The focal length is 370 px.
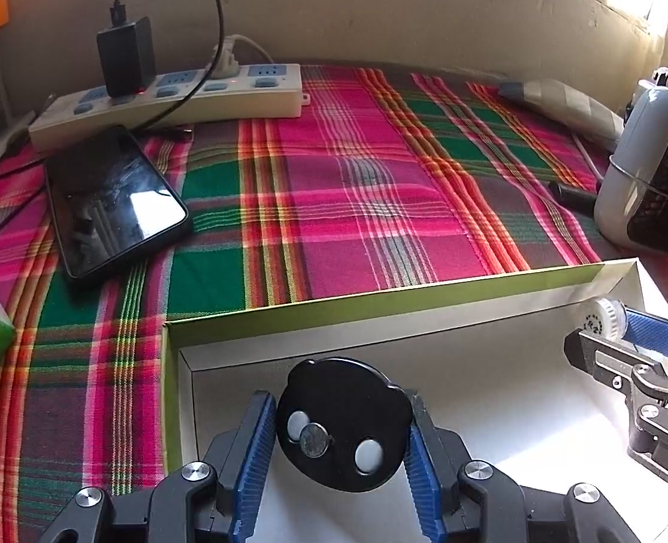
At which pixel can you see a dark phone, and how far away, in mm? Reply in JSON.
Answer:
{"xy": [114, 211], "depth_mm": 183}

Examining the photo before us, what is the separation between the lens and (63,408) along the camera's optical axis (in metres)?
0.118

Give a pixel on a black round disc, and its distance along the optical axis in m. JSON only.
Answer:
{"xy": [345, 397], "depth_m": 0.104}

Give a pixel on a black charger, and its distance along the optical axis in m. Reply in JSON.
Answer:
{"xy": [127, 59], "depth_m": 0.232}

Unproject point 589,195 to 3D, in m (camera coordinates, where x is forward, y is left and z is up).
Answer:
(0.246, -0.208, 0.067)

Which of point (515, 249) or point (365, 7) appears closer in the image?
point (515, 249)

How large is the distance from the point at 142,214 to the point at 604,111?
1.567ft

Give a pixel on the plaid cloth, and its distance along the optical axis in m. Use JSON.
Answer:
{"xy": [366, 187], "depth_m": 0.224}

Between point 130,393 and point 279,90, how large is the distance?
239mm

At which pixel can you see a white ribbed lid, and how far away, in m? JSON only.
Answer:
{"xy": [601, 319], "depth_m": 0.147}

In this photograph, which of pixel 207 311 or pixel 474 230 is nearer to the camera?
pixel 207 311

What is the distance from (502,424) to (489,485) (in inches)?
3.00

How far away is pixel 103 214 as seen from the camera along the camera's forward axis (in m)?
0.181

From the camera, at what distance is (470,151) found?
280mm

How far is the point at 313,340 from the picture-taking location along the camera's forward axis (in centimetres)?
13.8

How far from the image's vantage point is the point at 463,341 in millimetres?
156

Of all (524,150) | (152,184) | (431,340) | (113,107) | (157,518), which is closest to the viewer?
(157,518)

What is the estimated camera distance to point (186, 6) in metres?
0.312

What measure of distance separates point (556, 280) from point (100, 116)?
0.339 m

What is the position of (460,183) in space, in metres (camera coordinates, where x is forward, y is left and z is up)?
(0.241, -0.087, 0.062)

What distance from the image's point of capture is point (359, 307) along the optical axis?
0.427 ft

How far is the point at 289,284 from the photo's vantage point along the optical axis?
170mm
